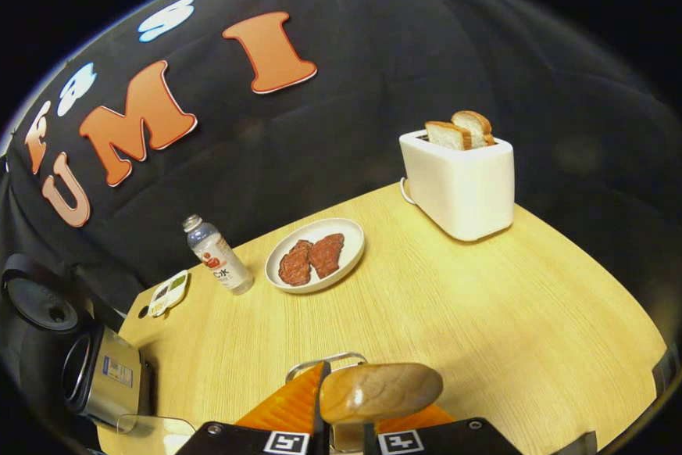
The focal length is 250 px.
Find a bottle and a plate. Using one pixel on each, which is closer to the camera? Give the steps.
Bottle: at (208, 245), depth: about 40.6 cm
Plate: at (333, 225), depth: about 52.5 cm
Compare the depths: 40.6 < 52.5
Closer: bottle
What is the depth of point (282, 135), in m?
0.528
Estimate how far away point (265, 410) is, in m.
0.081
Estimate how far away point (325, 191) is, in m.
0.643
